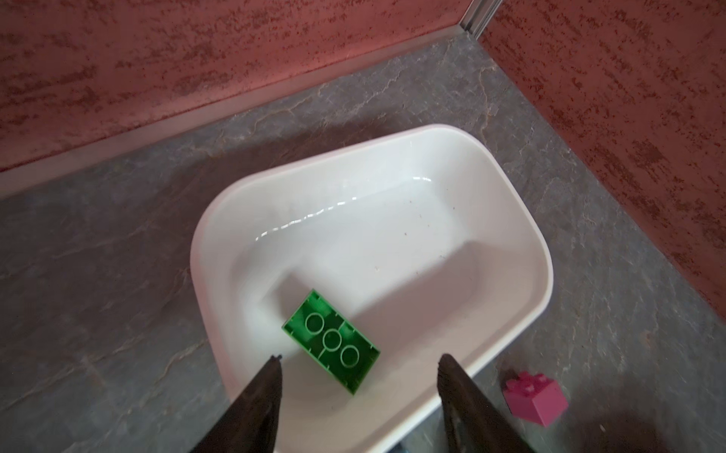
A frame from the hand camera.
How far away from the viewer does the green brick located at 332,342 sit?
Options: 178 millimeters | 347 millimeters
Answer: 178 millimeters
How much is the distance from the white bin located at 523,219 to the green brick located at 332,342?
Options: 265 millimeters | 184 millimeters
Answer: 184 millimeters
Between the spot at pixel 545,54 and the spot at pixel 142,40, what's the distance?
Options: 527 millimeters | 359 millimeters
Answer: 527 millimeters
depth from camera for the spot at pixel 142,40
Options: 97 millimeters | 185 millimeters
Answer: 185 millimeters
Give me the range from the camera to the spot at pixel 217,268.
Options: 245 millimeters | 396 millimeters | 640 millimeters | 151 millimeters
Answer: 151 millimeters
